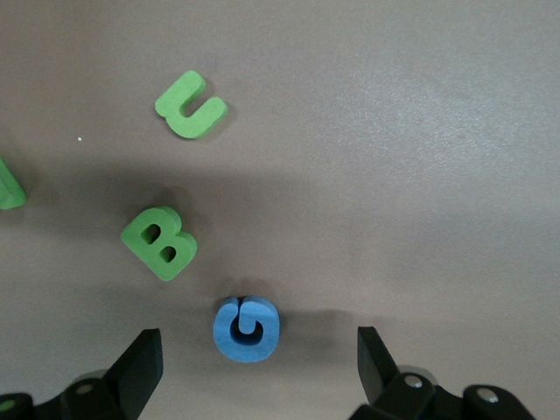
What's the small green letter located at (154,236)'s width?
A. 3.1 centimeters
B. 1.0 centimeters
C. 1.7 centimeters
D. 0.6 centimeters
A

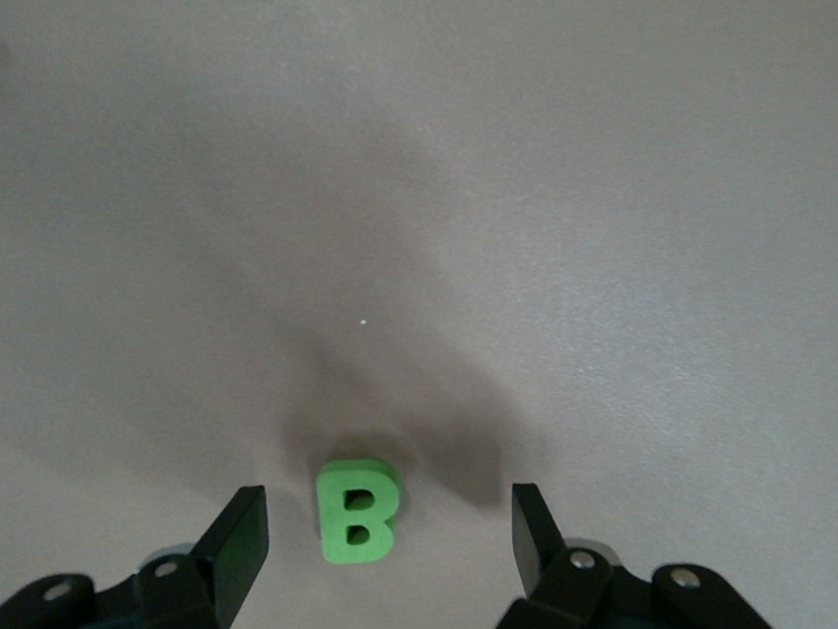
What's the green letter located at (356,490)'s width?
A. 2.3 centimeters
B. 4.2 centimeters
A

